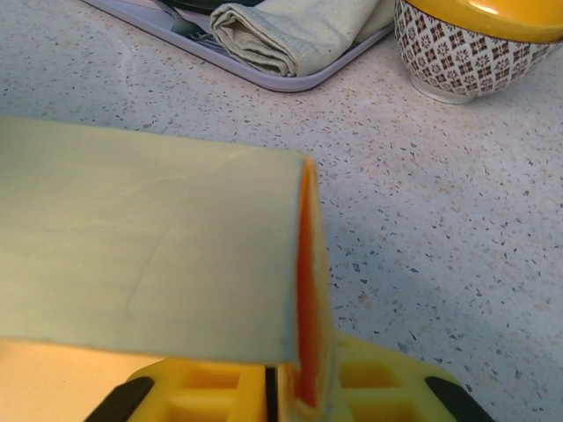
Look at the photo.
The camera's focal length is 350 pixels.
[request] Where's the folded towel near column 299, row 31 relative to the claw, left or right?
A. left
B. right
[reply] B
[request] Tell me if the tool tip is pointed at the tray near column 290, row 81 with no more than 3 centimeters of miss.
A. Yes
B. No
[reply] B
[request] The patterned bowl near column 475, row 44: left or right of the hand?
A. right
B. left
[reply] A
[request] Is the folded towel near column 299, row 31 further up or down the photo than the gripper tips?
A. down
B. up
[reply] B
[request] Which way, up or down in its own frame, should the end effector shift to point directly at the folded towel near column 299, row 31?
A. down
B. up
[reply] B
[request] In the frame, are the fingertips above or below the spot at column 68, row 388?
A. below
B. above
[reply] B
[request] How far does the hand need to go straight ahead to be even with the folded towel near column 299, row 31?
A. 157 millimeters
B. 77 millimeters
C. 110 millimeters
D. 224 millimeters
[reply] D
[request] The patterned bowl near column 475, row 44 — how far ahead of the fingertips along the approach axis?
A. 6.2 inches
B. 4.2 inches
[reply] A
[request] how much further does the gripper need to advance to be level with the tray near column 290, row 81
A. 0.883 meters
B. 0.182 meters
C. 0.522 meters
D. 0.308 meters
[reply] B
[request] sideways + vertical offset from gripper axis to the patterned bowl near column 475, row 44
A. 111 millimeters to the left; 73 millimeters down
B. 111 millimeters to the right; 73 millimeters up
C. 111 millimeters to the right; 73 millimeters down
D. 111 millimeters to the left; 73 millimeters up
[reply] B
